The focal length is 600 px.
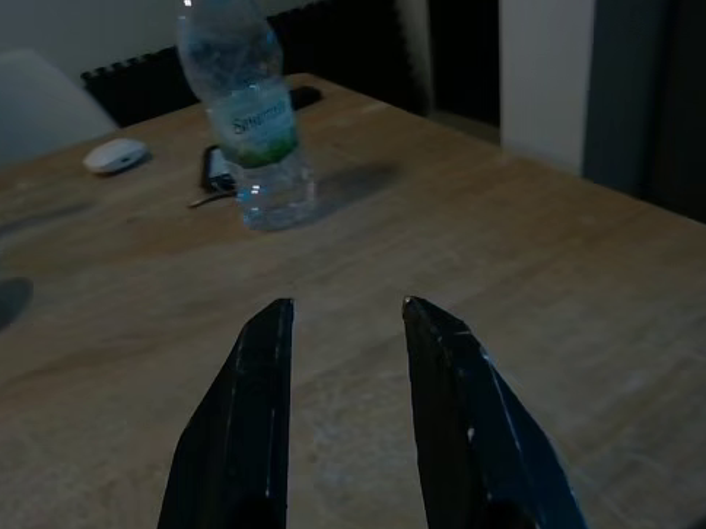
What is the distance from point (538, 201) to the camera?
43.6cm

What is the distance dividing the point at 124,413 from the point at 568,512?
29.1 centimetres

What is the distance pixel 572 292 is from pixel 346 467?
17.1 centimetres

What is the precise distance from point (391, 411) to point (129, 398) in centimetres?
14.9

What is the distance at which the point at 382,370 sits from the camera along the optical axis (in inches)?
12.30

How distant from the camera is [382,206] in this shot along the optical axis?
1.527 ft

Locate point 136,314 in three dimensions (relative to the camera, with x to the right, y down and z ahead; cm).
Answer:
(-14.7, 3.3, 39.2)

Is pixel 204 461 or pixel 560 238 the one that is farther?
pixel 560 238

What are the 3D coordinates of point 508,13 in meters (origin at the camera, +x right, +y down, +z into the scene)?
(0.225, -0.364, 0.853)

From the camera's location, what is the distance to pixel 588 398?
0.922 ft

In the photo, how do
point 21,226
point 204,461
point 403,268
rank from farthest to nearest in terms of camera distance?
1. point 21,226
2. point 403,268
3. point 204,461

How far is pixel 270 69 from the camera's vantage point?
0.400 m

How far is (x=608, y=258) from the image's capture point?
369 mm

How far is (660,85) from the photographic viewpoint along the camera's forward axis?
862mm

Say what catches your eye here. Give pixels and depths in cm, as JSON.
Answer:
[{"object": "bottle", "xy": [239, 108], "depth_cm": 40.1}]

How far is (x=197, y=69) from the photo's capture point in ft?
1.267

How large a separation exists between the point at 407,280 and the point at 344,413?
0.375ft

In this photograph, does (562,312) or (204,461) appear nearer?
(204,461)
